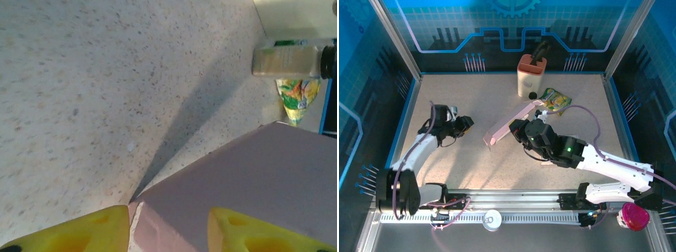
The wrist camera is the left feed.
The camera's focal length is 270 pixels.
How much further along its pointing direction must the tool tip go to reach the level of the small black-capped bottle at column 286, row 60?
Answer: 297 mm
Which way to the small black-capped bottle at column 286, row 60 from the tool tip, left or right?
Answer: right
